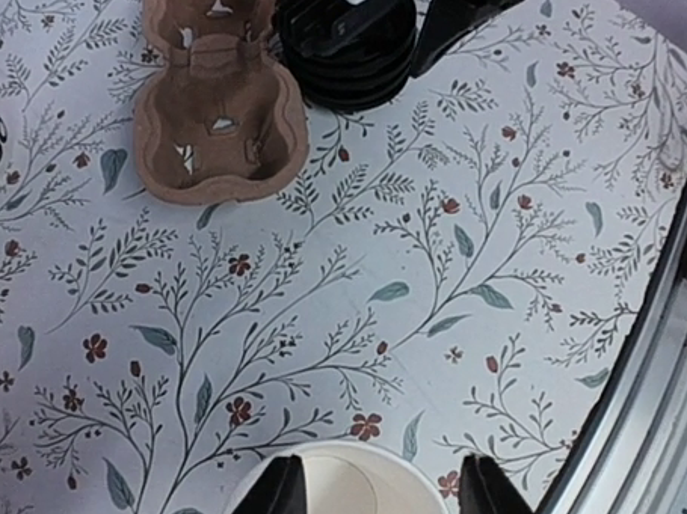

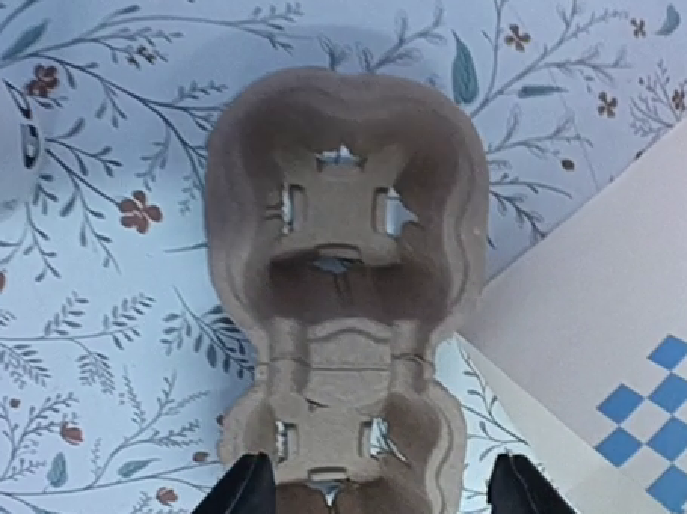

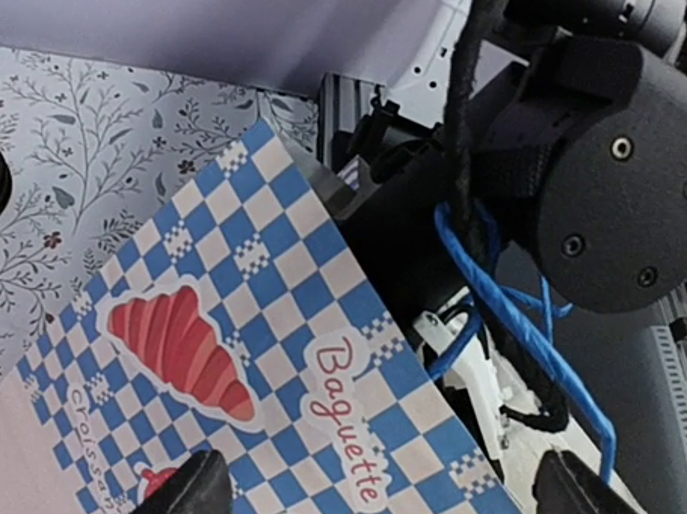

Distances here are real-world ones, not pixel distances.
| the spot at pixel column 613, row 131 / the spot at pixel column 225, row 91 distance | 56.4 centimeters |
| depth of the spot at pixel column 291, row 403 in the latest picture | 15.2 centimeters |
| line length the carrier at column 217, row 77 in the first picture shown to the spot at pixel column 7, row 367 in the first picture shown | 22.9 centimeters |
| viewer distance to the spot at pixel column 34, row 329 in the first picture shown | 28.5 centimeters |
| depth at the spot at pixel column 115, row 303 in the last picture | 18.9 centimeters |
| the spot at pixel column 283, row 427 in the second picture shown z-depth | 23.4 centimeters |
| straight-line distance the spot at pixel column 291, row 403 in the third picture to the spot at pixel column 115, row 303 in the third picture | 8.5 centimeters |
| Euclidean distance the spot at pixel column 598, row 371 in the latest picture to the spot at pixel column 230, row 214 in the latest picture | 52.7 centimeters |
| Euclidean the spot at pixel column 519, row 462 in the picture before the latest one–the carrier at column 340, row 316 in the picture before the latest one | 11.2 centimeters |
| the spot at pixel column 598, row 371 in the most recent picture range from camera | 54.5 centimeters |
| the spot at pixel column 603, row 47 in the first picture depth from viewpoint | 40.6 centimeters |
